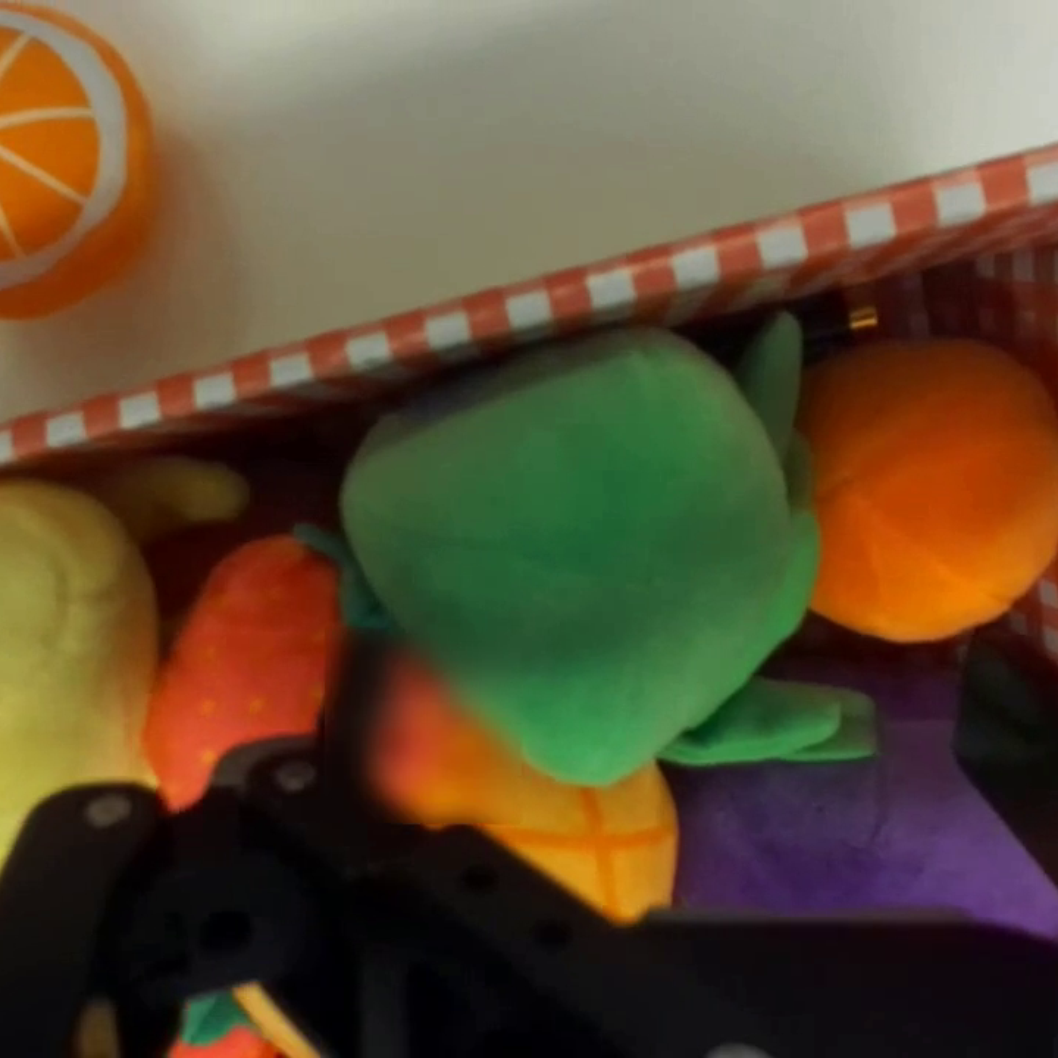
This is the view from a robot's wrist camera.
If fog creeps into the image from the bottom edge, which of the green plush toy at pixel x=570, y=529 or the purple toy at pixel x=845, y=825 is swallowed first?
The purple toy
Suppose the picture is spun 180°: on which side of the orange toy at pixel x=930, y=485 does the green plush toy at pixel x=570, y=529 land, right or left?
Right
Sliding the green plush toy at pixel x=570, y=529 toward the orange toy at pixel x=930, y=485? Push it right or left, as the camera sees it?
Right
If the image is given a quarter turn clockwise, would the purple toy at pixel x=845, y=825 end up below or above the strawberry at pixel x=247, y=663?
Below
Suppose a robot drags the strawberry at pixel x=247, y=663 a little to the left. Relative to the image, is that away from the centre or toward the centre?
Away from the centre
